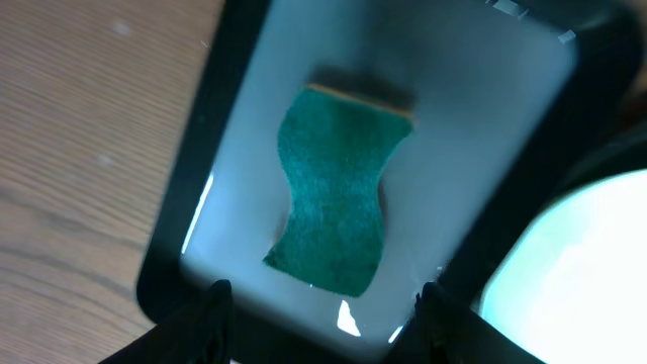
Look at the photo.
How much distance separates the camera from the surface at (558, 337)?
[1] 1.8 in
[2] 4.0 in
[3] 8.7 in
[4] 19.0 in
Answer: [3] 8.7 in
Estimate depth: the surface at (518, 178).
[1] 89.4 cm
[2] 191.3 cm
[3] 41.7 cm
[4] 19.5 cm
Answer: [4] 19.5 cm
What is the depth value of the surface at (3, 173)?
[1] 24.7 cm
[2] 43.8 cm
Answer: [1] 24.7 cm
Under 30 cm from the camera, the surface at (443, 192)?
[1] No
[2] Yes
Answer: [2] Yes
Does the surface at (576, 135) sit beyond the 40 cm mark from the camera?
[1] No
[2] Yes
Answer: [1] No
